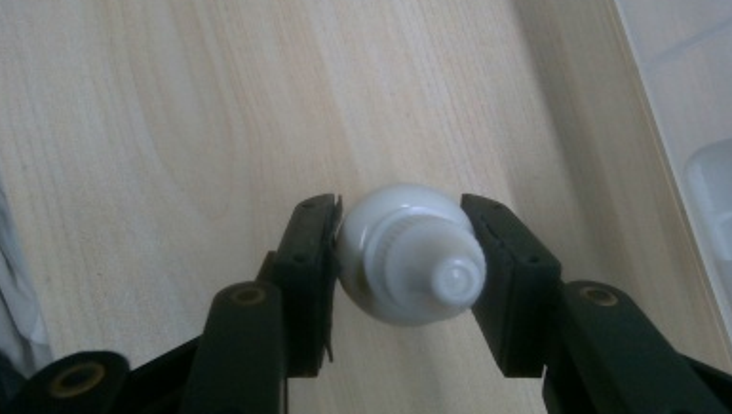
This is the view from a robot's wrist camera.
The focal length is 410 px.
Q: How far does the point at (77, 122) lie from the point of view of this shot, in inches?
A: 5.1 inches
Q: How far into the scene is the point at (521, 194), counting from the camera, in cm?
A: 14.1 centimeters
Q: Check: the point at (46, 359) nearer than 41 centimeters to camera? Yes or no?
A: Yes
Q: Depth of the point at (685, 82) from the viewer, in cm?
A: 14.5 centimeters
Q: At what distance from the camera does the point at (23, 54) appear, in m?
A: 0.127 meters
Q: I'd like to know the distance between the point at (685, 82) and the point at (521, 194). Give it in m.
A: 0.071 meters
